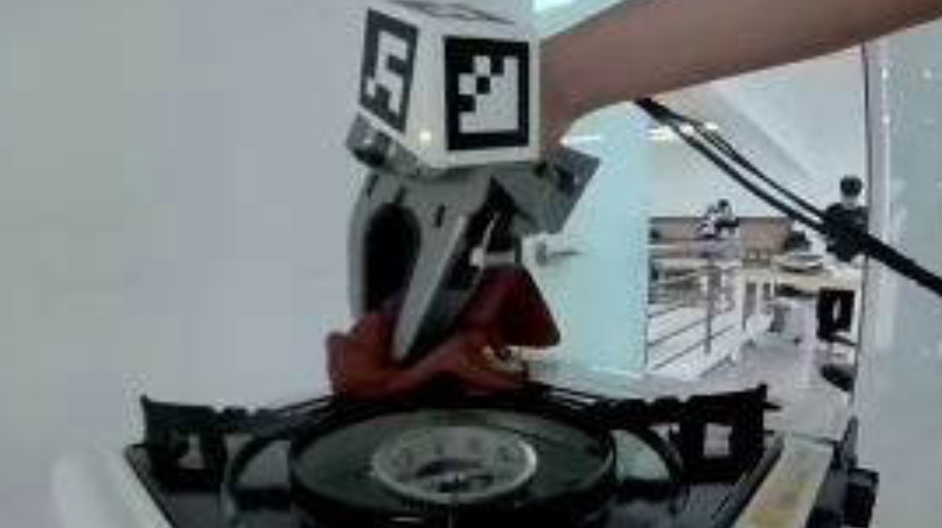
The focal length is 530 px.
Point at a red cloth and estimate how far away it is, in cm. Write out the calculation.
Location: (509, 312)
Opposite edges: (335, 389), (549, 311)
Size in pixels = √((549 - 335)² + (389 - 311)²) = 228 px
Real size ≈ 15.0 cm
Distance from the camera = focal length × real size / size in pixels = 530 × 15.0 / 228 = 34.9 cm
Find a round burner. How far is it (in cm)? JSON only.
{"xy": [463, 456], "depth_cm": 19.6}
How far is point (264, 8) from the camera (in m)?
0.909
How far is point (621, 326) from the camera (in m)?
2.020
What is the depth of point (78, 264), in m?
0.744
